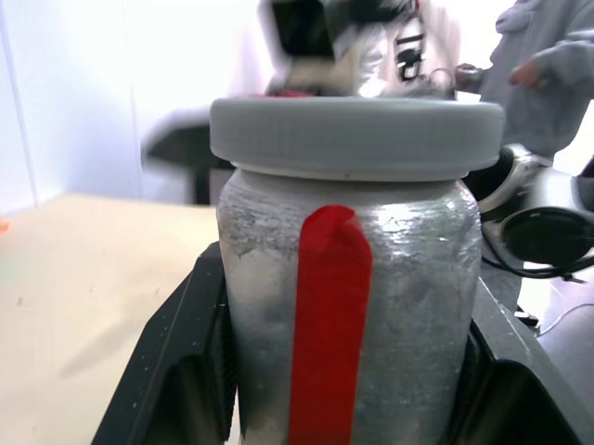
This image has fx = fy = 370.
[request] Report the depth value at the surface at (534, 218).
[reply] 0.283 meters
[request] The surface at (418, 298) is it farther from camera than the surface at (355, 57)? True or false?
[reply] False
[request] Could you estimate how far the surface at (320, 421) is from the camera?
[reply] 0.060 meters
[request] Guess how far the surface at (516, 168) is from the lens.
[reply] 0.296 meters
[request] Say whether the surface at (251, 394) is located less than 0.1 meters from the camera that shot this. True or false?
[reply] True
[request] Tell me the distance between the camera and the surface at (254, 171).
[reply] 0.063 meters
